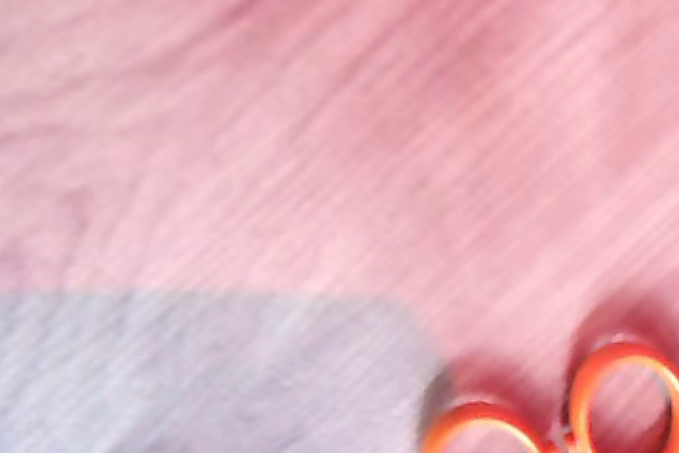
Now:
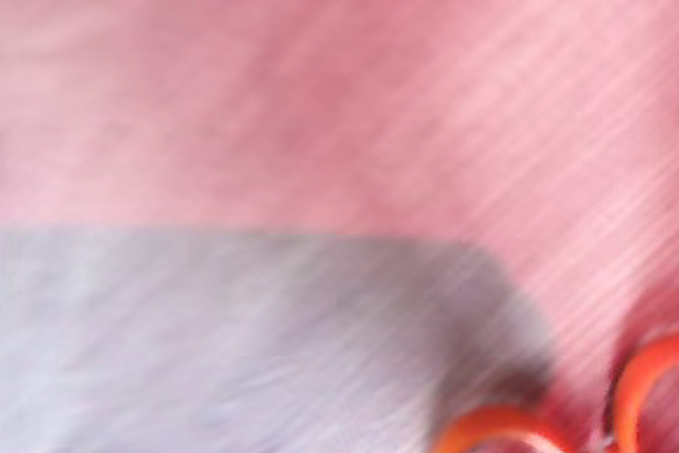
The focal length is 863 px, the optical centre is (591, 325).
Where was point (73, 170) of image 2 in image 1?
[146, 217]
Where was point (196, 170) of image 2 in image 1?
[241, 216]
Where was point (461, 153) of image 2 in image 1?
[447, 201]
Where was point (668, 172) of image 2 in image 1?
[610, 213]
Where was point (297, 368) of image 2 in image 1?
[316, 372]
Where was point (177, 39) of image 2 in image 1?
[230, 117]
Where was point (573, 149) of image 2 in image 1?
[535, 196]
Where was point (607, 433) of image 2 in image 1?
[566, 423]
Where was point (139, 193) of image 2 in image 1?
[197, 235]
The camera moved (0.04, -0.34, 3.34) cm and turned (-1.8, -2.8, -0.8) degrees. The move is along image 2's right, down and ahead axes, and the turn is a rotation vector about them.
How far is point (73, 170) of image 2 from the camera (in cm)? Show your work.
Match in image 1: (146, 217)
Lens distortion: small
Without the rotation = (146, 217) rotated by (1.8, 2.8, 0.8) degrees = (198, 186)
Parallax in x = 198 - 73 = 125 px
Pixels from centre = 198 - 591 = -393 px
Depth = (focal length · move right - pixels from centre · move ahead) / parallax = (863 · 0.04 - (-393) · 3.34) / 125 = (34.52 - (-1312.62)) / 125 = 1347.14 / 125 = 10.8 cm
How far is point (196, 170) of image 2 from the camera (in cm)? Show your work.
Match in image 1: (241, 216)
Lens distortion: small
Without the rotation = (241, 216) rotated by (1.8, 2.8, 0.8) degrees = (289, 186)
Parallax in x = 289 - 196 = 93 px
Pixels from centre = 289 - 591 = -302 px
Depth = (focal length · move right - pixels from centre · move ahead) / parallax = (863 · 0.04 - (-302) · 3.34) / 93 = (34.52 - (-1008.68)) / 93 = 1043.2 / 93 = 11.2 cm
